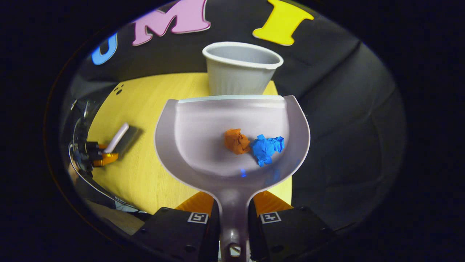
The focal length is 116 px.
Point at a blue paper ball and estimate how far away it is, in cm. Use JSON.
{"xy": [266, 148], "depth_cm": 14.5}
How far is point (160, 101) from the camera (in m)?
0.41
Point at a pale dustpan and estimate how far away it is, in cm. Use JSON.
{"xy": [203, 145], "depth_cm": 16.0}
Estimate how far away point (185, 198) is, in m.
0.26
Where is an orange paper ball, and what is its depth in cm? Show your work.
Position in the image: (236, 141)
Opposite edges: (224, 142), (248, 140)
Apparent size = √((248 - 224)² + (142 - 140)²) = 24 px
Real size ≈ 3.4 cm
Distance from the camera = focal length · real size / apparent size = 116 · 3.4 / 24 = 16.4 cm
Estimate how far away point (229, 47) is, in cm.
26.9
